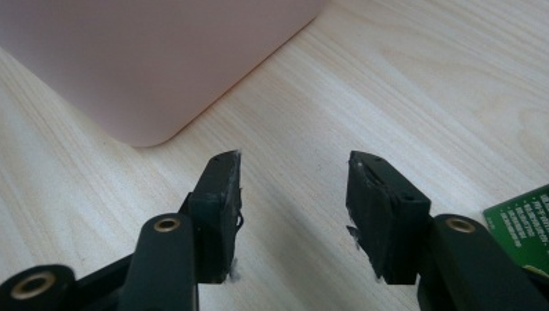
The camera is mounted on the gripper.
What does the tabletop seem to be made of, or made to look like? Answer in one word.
Wood

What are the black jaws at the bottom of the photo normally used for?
Gripping and picking up objects

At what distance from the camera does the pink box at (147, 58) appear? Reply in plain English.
I'd estimate 4.2 inches.

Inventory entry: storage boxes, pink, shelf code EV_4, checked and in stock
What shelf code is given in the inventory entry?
EV_4

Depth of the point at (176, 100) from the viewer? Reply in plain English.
5.2 inches, roughly.

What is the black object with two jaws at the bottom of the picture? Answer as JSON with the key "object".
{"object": "gripper"}

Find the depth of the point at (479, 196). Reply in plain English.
Around 5.2 inches.

